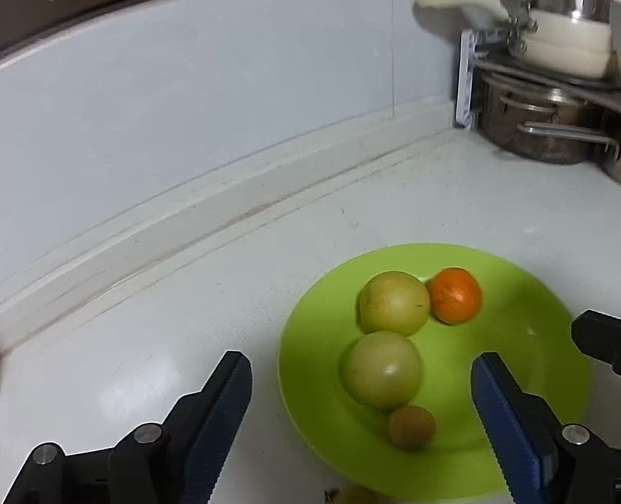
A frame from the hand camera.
The actual distance between pixel x=551, y=219 and pixel x=577, y=249 is close to 57 mm.
In this image, the depth of pixel x=551, y=219 is roughly 369 mm.
The depth of pixel x=319, y=377 is 244 mm.
From the viewpoint of this photo, pixel x=309, y=223 is 407 mm away.
